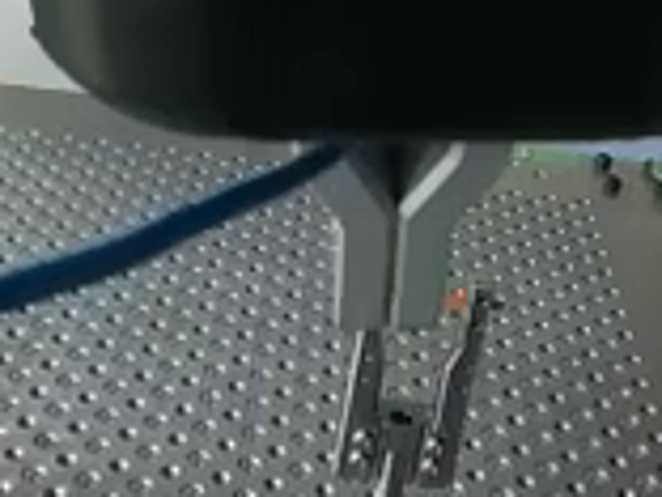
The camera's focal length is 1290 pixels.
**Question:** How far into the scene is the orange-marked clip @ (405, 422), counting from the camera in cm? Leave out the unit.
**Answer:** 33.9

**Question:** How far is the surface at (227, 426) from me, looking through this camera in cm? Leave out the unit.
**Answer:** 52.3

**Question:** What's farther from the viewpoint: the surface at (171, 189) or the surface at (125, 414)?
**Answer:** surface at (171, 189)

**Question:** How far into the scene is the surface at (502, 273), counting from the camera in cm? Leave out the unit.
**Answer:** 66.0

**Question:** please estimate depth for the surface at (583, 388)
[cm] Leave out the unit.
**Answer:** 57.9

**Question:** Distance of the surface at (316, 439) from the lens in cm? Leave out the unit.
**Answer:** 52.2

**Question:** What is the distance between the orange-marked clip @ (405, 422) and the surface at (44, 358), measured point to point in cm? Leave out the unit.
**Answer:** 25.2

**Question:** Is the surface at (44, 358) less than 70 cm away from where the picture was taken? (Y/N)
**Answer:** Y.

